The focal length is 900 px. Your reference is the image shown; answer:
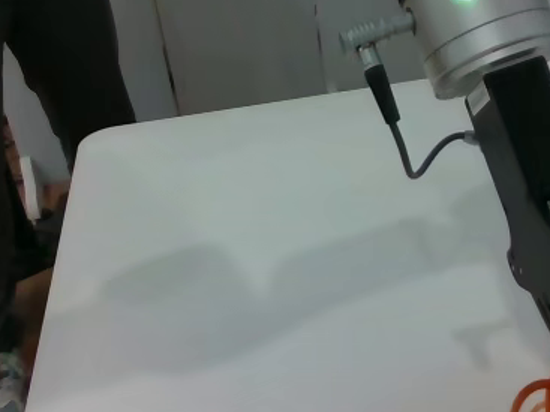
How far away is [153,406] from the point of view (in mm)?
470

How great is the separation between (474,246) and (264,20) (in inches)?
59.25

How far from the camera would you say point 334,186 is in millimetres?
646

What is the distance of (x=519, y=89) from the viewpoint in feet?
1.168

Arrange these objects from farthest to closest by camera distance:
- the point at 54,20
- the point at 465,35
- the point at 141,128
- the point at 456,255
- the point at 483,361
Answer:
the point at 54,20 → the point at 141,128 → the point at 456,255 → the point at 483,361 → the point at 465,35

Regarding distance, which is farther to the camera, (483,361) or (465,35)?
(483,361)

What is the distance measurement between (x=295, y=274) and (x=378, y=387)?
11.3 centimetres

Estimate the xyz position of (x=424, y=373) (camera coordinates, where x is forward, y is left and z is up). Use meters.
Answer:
(0.468, -0.078, -0.087)

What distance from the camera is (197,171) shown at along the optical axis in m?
0.686

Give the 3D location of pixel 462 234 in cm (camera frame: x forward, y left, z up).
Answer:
(57.5, -12.0, -1.8)

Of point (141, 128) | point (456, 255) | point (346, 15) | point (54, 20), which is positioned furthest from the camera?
point (346, 15)

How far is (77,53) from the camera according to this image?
4.648ft

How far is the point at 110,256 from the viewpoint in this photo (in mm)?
597

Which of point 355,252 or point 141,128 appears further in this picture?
point 141,128

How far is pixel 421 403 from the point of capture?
44.9cm

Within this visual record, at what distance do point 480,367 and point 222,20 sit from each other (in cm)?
163.4

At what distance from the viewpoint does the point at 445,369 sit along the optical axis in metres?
0.469

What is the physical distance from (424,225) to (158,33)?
61.11 inches

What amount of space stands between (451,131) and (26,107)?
4.792 feet

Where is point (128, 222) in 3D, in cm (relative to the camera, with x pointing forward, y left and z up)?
(63.3, 10.1, -1.1)

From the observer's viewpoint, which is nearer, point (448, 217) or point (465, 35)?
point (465, 35)

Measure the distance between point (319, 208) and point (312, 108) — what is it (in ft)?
0.541

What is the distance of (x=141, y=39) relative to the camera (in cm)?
202.4
